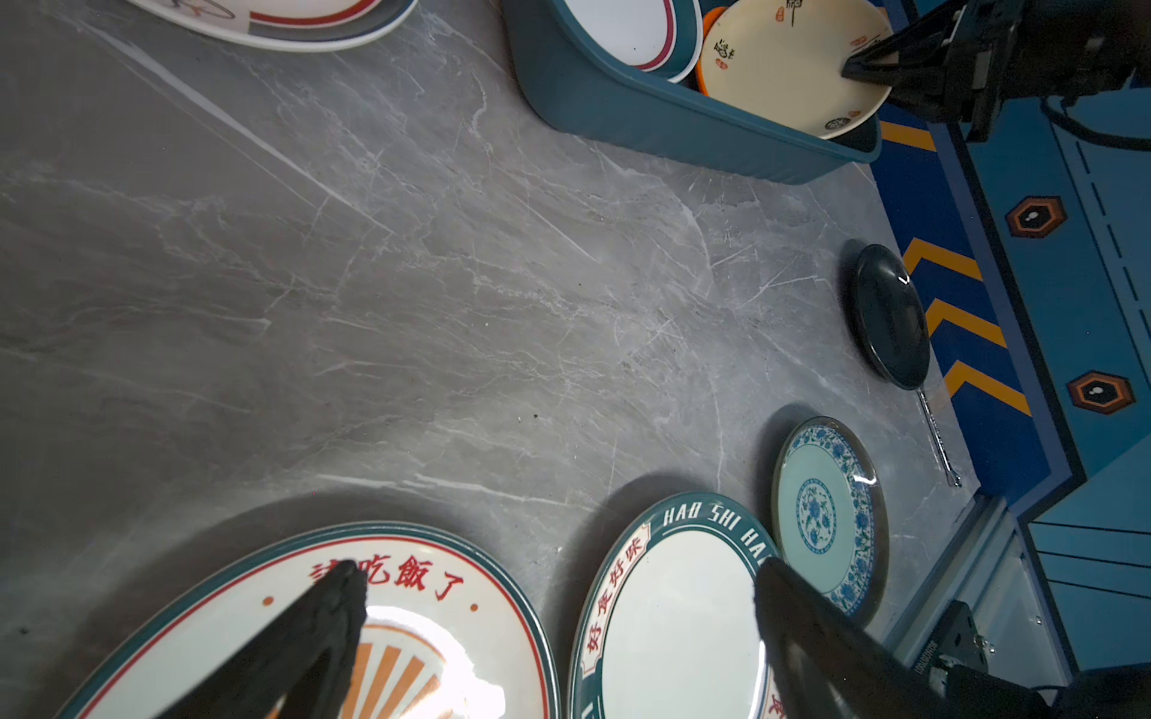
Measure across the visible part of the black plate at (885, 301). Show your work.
Real size ≈ 15.0 cm
Edges: (876, 244), (902, 387)
Apparent size = √((902 − 876)² + (387 − 244)²) = 145 px
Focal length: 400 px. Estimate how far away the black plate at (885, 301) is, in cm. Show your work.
Depth = focal length × real size / apparent size = 400 × 15.0 / 145 = 41.4 cm
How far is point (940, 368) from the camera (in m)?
0.56
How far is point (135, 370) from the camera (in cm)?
15.3
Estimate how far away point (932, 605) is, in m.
0.40
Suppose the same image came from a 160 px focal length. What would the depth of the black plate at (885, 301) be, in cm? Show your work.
Depth = focal length × real size / apparent size = 160 × 15.0 / 145 = 16.6 cm
